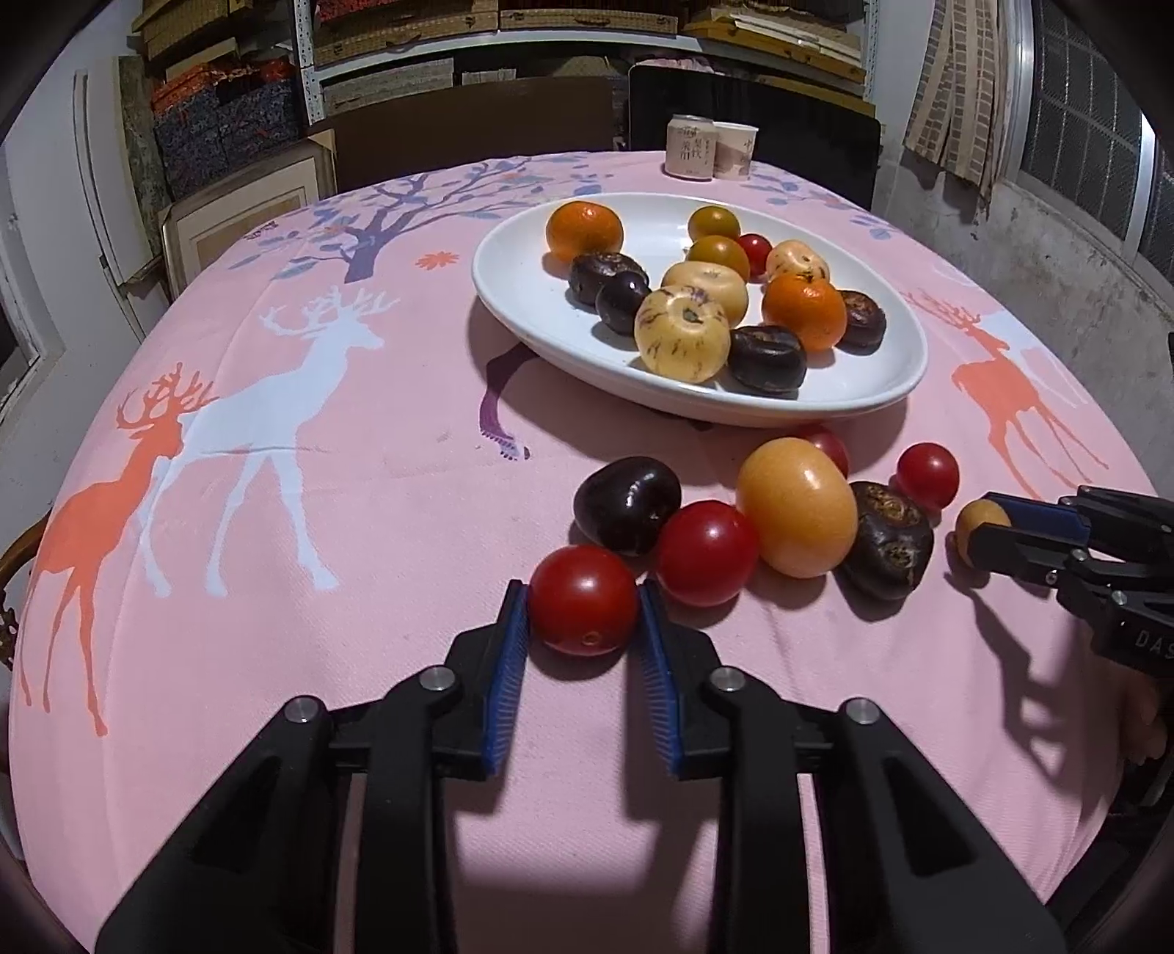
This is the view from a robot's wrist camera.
Suppose a robot must pull the dark brown wrinkled fruit at (886,561), not push it, so it lines up with the image centre. Which side of the dark brown wrinkled fruit at (886,561) should the gripper hold, left or right?
left
Which border of the frame, right or left, lies furthest from the dark brown wrinkled fruit at (886,561)?
left
